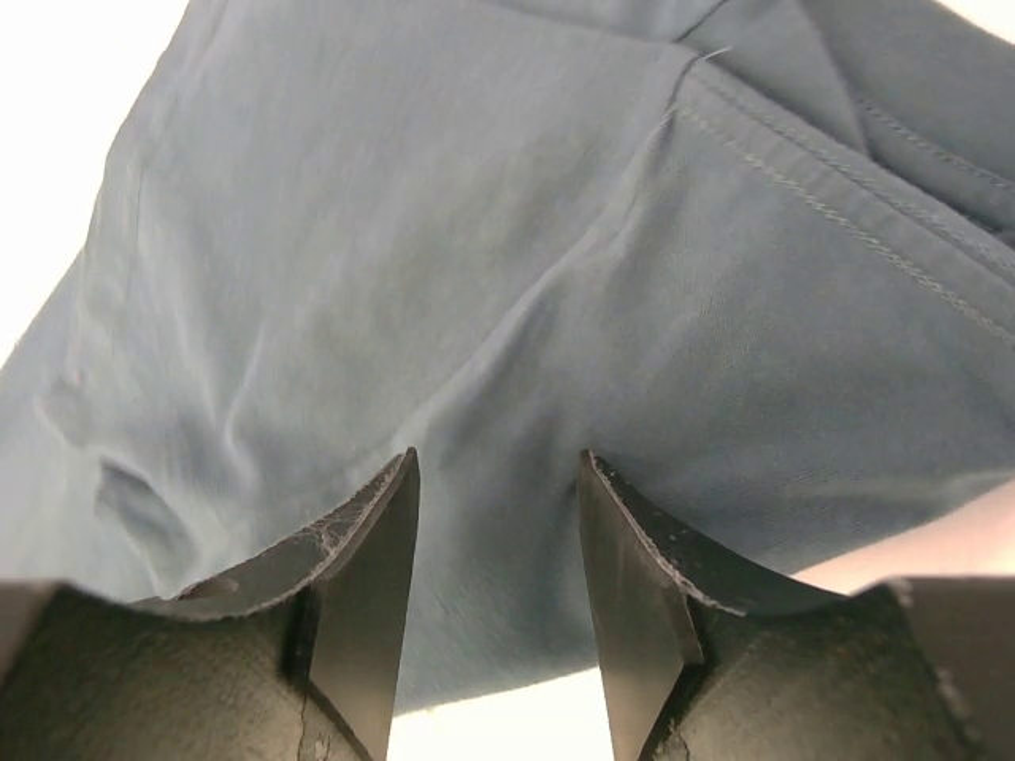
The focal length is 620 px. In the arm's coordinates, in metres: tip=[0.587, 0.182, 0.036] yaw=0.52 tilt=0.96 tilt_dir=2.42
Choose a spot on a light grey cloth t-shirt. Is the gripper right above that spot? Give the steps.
Light grey cloth t-shirt: pixel (674, 237)
Spot straight below the gripper: (508, 465)
Error right in the image ≈ 0.041 m
Error up in the image ≈ 0.052 m
Image right, in the arm's axes = (cos(yaw), sin(yaw)) = (cos(0.52), sin(0.52)) = (0.868, 0.497)
Image up, in the arm's axes = (-sin(yaw), cos(yaw)) = (-0.497, 0.868)
Move = error right × image right + error up × image up = 0.041 × (0.868, 0.497) + 0.052 × (-0.497, 0.868) = (0.010, 0.066) m
Target = tip + move = (0.587, 0.182) + (0.010, 0.066) = (0.597, 0.248) m
Length of the move = √(0.010² + 0.066²) = 0.067 m
Lined up (within 0.02 m)? 0.067 ≥ 0.02, so no
